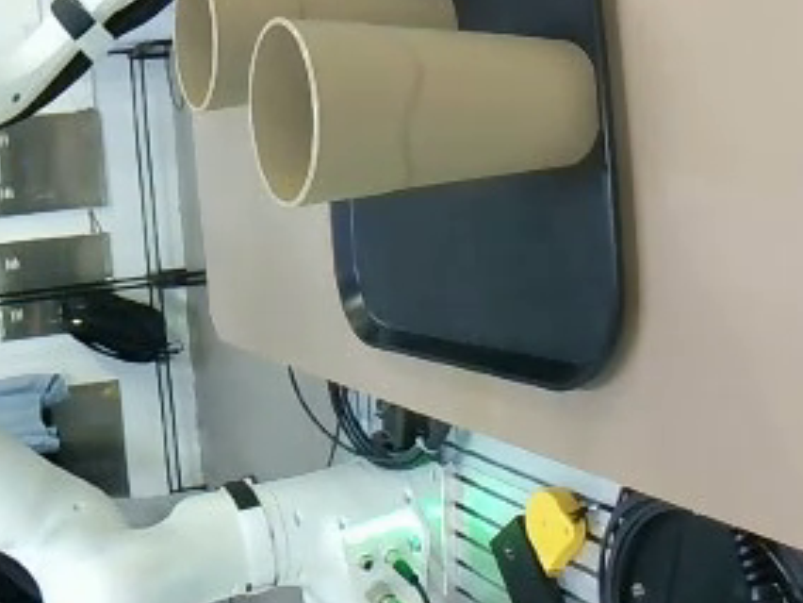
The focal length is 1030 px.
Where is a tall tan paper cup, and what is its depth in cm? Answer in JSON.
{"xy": [357, 108], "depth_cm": 42.4}
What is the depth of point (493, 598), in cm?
92.3
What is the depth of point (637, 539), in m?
0.694
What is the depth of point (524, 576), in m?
0.843
